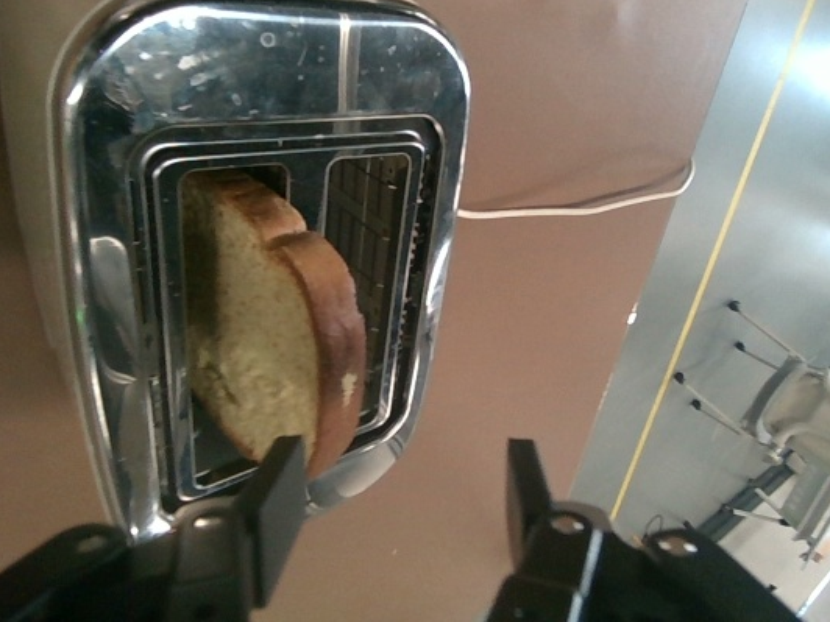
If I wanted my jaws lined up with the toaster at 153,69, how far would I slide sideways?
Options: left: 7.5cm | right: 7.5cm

left: 7.5cm

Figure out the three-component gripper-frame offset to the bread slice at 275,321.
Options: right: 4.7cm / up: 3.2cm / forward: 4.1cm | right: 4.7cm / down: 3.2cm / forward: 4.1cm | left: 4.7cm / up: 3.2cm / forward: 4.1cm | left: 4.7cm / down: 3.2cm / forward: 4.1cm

left: 4.7cm / up: 3.2cm / forward: 4.1cm

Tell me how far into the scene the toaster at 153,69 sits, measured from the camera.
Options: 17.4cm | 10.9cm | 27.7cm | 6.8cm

17.4cm

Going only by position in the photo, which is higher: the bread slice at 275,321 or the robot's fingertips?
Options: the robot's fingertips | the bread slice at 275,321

the bread slice at 275,321

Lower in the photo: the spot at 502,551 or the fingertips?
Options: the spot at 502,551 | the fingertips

the spot at 502,551

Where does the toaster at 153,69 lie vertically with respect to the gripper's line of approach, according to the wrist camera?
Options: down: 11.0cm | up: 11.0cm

up: 11.0cm

